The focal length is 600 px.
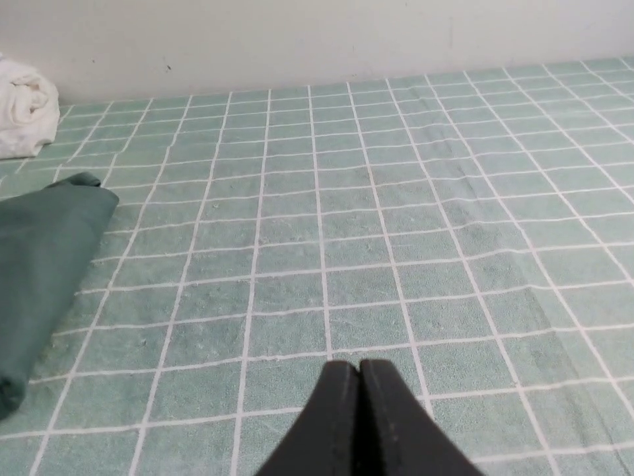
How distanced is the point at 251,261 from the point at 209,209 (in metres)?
0.09

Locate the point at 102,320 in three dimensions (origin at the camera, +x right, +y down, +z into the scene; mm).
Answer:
(-135, 53, 385)

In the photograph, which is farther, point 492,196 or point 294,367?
point 492,196

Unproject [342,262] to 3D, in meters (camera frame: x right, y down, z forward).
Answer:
(0.018, 0.017, 0.422)

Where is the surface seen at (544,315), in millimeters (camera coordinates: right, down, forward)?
(137, 47, 356)

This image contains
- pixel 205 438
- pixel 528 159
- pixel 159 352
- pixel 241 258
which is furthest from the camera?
pixel 528 159

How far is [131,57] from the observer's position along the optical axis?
2.454 feet

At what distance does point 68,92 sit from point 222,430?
60.6cm

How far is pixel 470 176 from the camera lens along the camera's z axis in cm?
52.0

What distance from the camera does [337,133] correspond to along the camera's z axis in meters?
0.63

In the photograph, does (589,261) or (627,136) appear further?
(627,136)

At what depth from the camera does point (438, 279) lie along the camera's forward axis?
396 mm

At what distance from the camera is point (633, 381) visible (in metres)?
0.31

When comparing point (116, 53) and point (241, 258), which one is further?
point (116, 53)

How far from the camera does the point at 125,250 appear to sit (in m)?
0.46

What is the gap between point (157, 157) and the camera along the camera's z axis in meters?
0.61

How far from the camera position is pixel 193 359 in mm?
348

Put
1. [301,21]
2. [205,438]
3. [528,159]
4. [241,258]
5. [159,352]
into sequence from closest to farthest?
[205,438] → [159,352] → [241,258] → [528,159] → [301,21]

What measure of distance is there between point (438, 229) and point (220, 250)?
16.4 centimetres

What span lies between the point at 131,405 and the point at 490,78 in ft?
1.95

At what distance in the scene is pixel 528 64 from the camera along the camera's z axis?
0.77 meters

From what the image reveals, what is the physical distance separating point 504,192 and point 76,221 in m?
0.33

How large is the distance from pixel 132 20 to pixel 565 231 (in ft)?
1.81
